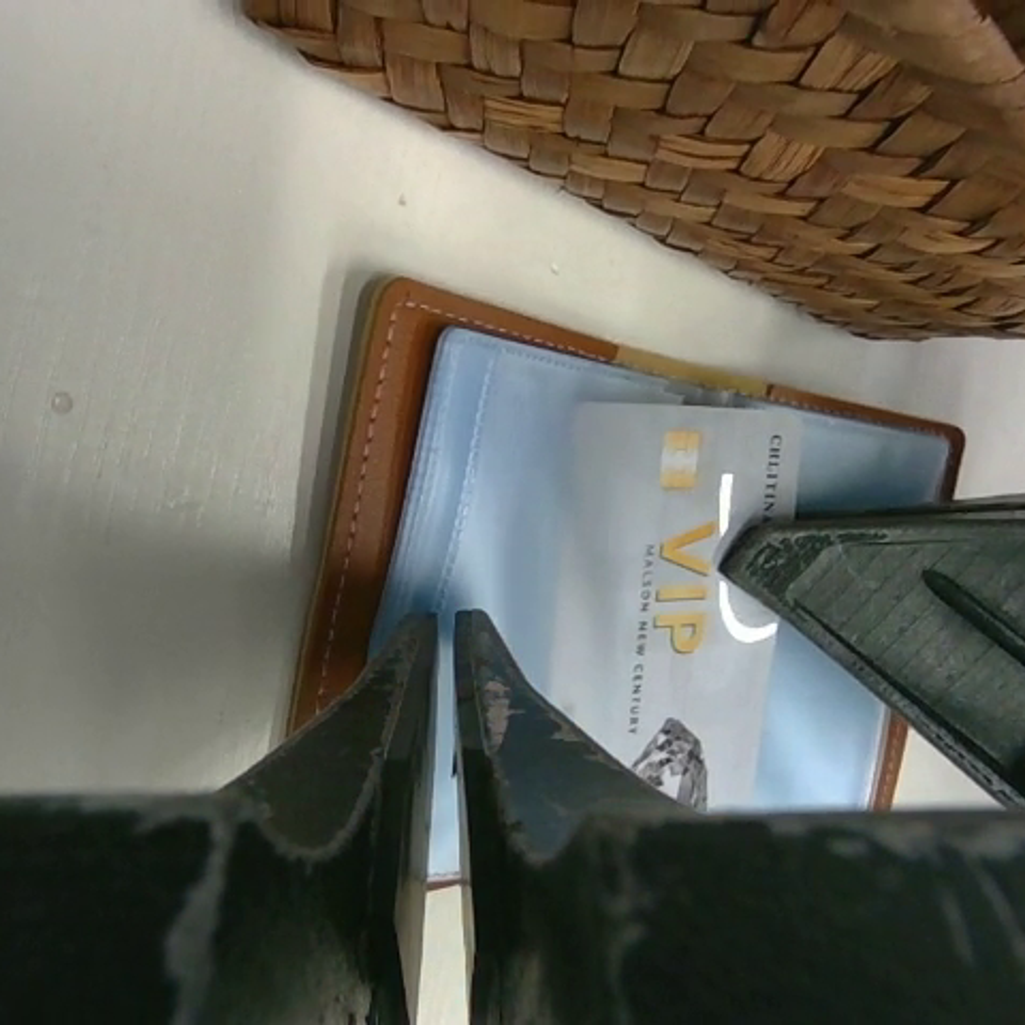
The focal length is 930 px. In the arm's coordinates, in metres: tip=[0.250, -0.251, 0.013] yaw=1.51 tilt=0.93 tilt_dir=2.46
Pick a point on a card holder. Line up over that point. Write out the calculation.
Card holder: pixel (494, 492)
Where the gripper would land: (407, 617)
Offset right in the picture ≈ 0.014 m
Offset up in the picture ≈ 0.021 m
Picture right, in the arm's axes = (cos(yaw), sin(yaw)) = (cos(1.51), sin(1.51)) = (0.061, 0.998)
Picture up, in the arm's axes = (-sin(yaw), cos(yaw)) = (-0.998, 0.061)
Move = offset right · picture right + offset up · picture up = 0.014 · (0.061, 0.998) + 0.021 · (-0.998, 0.061) = (-0.020, 0.015) m
Target = tip + move = (0.250, -0.251) + (-0.020, 0.015) = (0.230, -0.236) m
Distance to move = √((-0.020)² + 0.015²) = 0.025 m
Lined up already (within 0.02 m)? 0.025 ≥ 0.02, so no
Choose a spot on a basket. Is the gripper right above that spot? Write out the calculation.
Basket: pixel (814, 150)
Where the gripper would land: (407, 617)
Offset right in the picture ≈ 0.027 m
Offset up in the picture ≈ 0.069 m
Picture right, in the arm's axes = (cos(yaw), sin(yaw)) = (cos(1.51), sin(1.51)) = (0.061, 0.998)
Picture up, in the arm's axes = (-sin(yaw), cos(yaw)) = (-0.998, 0.061)
Move = offset right · picture right + offset up · picture up = 0.027 · (0.061, 0.998) + 0.069 · (-0.998, 0.061) = (-0.067, 0.031) m
Target = tip + move = (0.250, -0.251) + (-0.067, 0.031) = (0.183, -0.220) m
Distance to move = √((-0.067)² + 0.031²) = 0.074 m
Lined up (within 0.02 m)? 0.074 ≥ 0.02, so no
